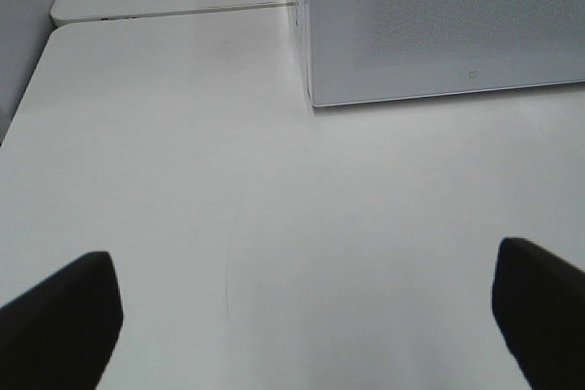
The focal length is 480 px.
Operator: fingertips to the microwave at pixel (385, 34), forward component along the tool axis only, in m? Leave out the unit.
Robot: 0.385
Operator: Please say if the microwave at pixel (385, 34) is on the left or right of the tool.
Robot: right
